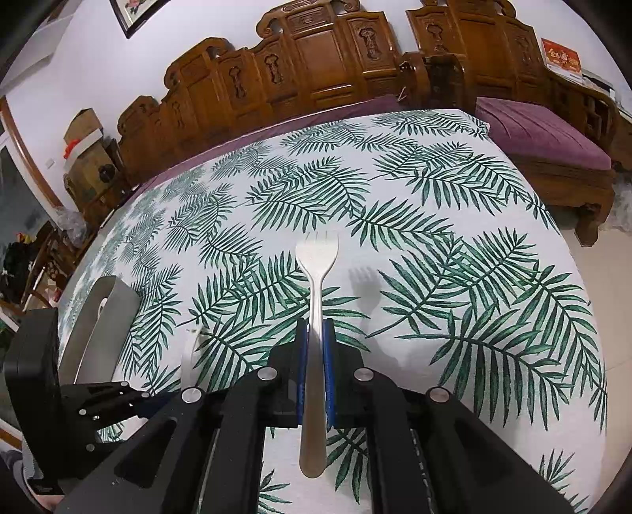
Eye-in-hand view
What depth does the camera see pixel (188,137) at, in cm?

124.7cm.

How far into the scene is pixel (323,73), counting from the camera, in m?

0.881m.

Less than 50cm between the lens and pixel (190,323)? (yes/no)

Yes.

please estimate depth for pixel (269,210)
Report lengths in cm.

32.5cm.

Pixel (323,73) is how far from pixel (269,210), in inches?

39.7in.

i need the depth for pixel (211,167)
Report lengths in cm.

57.2cm.

